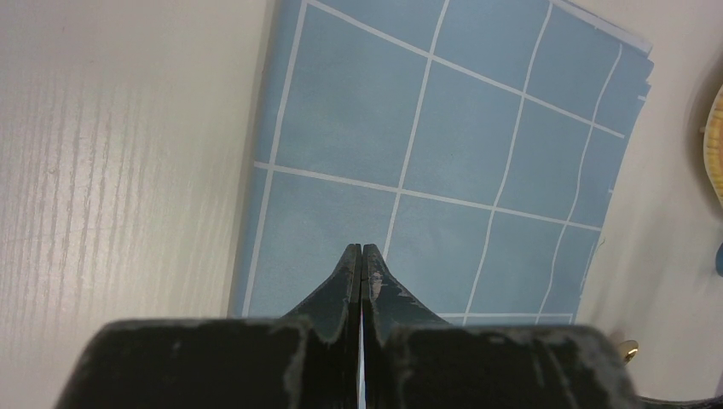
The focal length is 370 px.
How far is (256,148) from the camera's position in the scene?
0.190m

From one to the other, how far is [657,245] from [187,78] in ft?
1.466

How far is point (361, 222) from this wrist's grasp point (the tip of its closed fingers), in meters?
0.076

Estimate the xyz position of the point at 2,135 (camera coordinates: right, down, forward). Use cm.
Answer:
(-14.8, -2.9, 14.8)

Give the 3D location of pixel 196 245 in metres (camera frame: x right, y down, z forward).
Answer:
(-0.087, 0.020, 0.187)

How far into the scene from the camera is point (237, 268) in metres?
0.198

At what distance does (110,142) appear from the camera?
163 mm

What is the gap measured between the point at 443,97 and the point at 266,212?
130 millimetres

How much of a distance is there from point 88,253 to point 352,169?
0.136 meters

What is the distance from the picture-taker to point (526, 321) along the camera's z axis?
0.308 m

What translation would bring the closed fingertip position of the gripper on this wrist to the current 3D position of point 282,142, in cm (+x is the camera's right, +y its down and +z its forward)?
(-4.3, -5.2, 4.6)

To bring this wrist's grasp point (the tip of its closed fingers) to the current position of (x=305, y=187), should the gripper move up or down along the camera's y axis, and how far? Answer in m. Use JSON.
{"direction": "up", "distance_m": 0.029}

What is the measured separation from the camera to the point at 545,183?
0.941ft

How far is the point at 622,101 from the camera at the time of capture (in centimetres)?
30.8

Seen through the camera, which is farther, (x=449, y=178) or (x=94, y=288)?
(x=449, y=178)

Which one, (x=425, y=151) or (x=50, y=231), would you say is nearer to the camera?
(x=50, y=231)

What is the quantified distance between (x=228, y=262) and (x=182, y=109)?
8.0cm

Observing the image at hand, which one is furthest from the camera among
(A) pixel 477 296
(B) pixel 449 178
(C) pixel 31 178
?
(A) pixel 477 296

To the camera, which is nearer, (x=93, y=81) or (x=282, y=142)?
(x=93, y=81)

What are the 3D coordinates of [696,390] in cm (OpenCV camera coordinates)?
(43.7, 24.6, 48.6)

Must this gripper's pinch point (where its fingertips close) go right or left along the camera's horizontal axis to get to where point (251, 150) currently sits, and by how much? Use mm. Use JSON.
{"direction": "left", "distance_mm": 58}

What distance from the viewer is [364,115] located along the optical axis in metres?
0.212

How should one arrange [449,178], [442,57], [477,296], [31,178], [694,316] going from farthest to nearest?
1. [694,316]
2. [477,296]
3. [449,178]
4. [442,57]
5. [31,178]

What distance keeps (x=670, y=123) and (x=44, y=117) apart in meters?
0.463

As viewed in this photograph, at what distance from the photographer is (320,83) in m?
0.198

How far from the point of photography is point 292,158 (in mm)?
199

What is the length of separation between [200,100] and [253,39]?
0.040 metres
